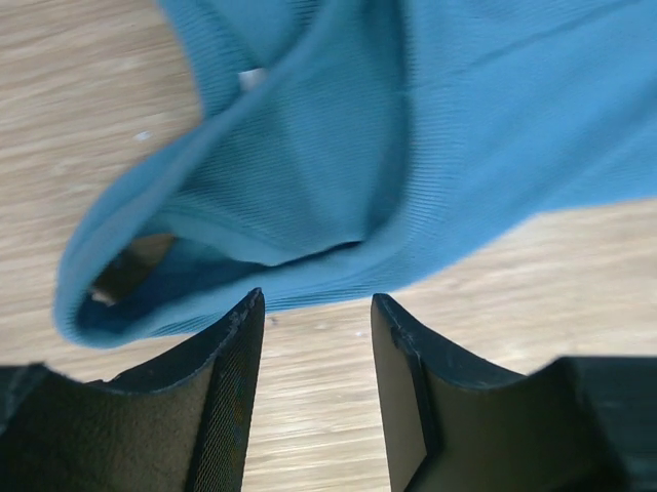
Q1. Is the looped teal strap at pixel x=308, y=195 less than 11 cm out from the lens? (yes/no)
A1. No.

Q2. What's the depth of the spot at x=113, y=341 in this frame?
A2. Approx. 16.2 cm.

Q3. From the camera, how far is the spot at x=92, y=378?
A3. Approx. 21.9 cm.

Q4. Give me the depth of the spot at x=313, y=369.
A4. Approx. 21.6 cm.

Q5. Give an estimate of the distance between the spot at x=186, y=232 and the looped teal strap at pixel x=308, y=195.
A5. Approx. 5.4 cm.

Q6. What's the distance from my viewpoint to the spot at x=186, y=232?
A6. Approx. 16.9 cm.

